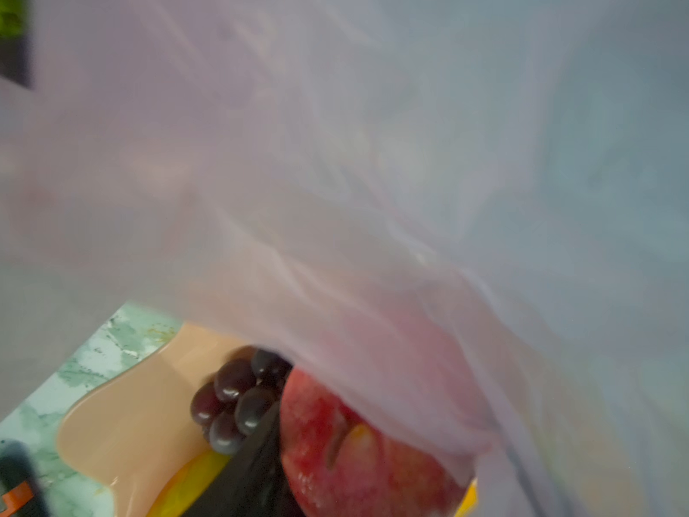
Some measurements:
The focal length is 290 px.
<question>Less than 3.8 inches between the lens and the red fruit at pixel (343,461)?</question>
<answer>Yes.</answer>
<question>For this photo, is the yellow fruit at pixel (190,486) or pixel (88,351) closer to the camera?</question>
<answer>The yellow fruit at pixel (190,486).</answer>
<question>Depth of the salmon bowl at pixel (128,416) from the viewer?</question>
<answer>Approx. 5.5 inches.</answer>
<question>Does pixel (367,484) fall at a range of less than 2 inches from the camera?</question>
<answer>No.</answer>
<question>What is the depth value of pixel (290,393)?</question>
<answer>Approx. 3.3 inches.</answer>
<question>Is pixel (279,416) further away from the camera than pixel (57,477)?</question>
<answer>No.</answer>
